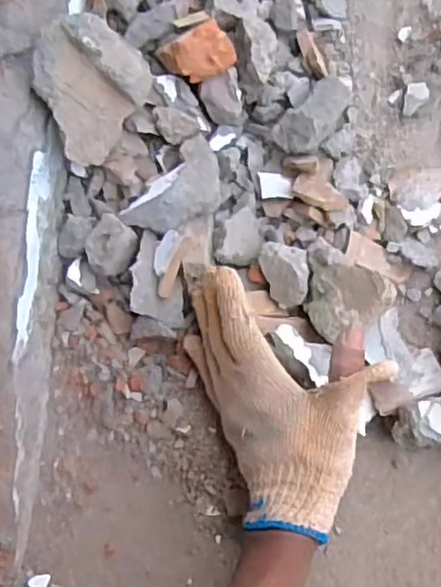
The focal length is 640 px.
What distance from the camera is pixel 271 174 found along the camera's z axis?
0.51 meters

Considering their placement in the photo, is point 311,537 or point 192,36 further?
point 192,36

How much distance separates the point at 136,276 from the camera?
47.4 cm

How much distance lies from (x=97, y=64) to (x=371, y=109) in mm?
223

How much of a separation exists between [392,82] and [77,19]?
25.3 centimetres

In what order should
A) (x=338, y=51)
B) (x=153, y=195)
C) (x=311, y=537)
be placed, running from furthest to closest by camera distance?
(x=338, y=51)
(x=153, y=195)
(x=311, y=537)

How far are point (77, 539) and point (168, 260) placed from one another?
23.4cm

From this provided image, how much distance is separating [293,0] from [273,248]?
8.29 inches

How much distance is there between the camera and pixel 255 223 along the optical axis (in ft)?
1.68

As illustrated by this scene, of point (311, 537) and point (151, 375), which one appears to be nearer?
point (311, 537)

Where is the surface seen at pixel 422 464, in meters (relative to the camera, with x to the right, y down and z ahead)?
(0.159, 0.135, 0.480)

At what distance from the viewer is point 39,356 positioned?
49.1 cm

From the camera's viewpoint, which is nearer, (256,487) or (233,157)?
(256,487)

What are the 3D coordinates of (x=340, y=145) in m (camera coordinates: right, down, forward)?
(0.097, -0.118, 0.518)

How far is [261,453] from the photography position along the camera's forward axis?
0.41 metres

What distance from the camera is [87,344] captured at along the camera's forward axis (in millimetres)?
505

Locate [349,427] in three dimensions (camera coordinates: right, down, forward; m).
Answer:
(0.083, 0.086, 0.397)

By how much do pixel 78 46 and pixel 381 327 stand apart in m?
0.28

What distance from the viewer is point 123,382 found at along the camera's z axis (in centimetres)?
50.5

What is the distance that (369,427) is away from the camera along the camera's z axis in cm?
49.2

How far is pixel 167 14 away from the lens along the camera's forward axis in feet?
1.63

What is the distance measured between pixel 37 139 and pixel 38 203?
4.3 centimetres

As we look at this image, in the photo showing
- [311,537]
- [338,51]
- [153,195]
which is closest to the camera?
[311,537]
